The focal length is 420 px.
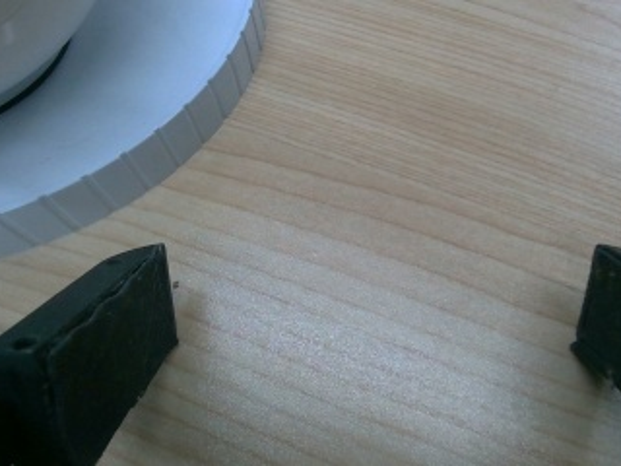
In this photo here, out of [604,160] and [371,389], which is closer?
[371,389]

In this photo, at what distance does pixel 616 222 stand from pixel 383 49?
87mm

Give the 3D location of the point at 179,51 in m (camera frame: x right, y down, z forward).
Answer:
(-0.037, -0.052, 0.122)

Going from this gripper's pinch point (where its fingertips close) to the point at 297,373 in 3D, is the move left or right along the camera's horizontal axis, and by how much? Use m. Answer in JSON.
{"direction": "left", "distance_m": 0.019}

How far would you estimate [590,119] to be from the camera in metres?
0.120

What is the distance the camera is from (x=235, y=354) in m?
0.096

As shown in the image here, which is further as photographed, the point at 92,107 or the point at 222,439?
the point at 92,107

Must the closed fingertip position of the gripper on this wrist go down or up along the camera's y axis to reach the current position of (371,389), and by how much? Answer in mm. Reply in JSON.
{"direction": "down", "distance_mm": 27}

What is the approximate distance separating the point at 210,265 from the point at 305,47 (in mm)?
80

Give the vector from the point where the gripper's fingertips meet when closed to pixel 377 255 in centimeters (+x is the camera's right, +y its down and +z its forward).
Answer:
(0.0, -0.1, -0.7)

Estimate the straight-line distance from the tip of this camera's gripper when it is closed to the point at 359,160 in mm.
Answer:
28

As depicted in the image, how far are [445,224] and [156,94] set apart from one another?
0.274 feet

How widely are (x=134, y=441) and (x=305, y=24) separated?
0.132m

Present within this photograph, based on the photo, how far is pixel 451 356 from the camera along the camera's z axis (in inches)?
3.63

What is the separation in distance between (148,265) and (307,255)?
40 mm

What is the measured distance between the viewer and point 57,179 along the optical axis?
0.339 feet

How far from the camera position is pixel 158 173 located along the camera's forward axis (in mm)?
116

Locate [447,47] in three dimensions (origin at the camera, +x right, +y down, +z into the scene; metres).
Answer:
(0.045, -0.061, 0.136)

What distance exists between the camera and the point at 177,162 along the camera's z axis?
0.118 meters

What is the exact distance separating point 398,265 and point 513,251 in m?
0.029

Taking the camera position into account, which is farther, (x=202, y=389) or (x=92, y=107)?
(x=92, y=107)

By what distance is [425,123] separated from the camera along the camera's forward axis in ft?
0.401

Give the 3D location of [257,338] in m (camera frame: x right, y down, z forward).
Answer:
(-0.012, 0.024, 0.097)

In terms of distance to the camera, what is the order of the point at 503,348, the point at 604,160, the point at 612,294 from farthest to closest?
1. the point at 604,160
2. the point at 503,348
3. the point at 612,294

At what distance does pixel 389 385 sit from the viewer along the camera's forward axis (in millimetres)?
90

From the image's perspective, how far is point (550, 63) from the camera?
0.131 m

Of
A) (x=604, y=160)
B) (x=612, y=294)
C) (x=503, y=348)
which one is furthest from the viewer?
(x=604, y=160)
